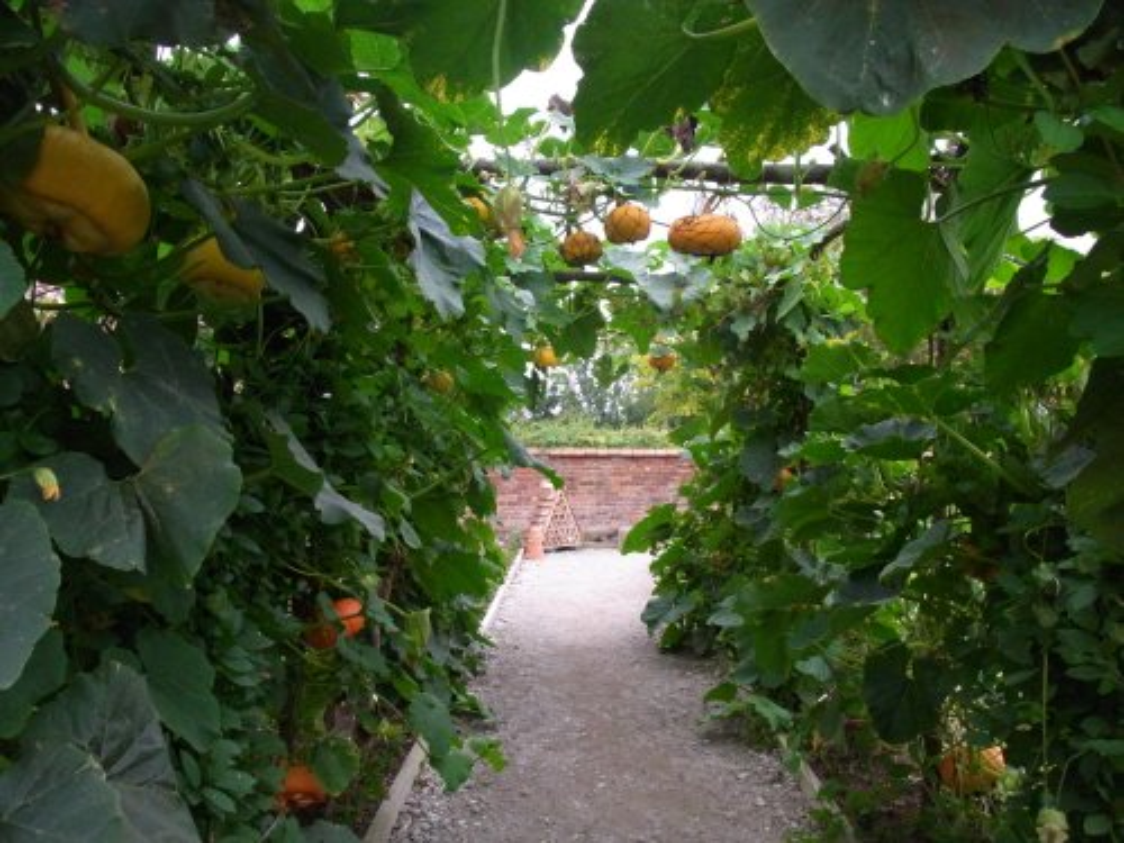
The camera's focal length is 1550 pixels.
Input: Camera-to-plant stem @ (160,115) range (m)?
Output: 2.8
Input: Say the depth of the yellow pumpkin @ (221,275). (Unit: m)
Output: 3.1
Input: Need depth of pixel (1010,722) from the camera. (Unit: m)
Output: 3.8
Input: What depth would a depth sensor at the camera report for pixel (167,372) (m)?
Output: 2.9
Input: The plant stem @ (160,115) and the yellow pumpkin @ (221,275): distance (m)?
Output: 0.4
